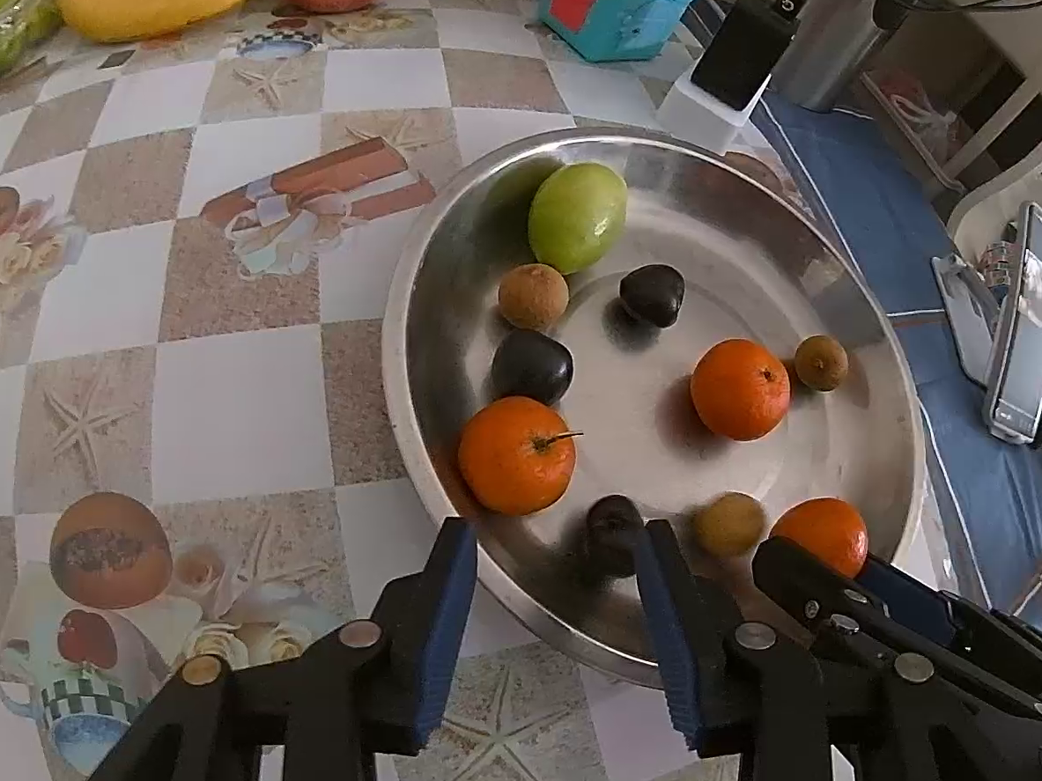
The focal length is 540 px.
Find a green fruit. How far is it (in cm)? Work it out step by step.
Position in the image: (575, 216)
Endpoints: (533, 195), (618, 236)
Size in pixels = sqrt((618 - 533)**2 + (236 - 195)**2) = 94 px
Real size ~ 3.7 cm
Depth = focal length * real size / size in pixels = 540 * 3.7 / 94 = 21.3 cm
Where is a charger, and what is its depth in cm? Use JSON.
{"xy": [745, 53], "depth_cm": 24.2}
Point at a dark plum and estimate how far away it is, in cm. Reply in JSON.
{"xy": [613, 534], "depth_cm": 16.9}
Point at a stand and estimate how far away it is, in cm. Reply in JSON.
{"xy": [968, 322], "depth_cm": 31.9}
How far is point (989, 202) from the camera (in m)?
0.352
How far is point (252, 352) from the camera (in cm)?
17.2
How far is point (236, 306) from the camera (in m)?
0.177
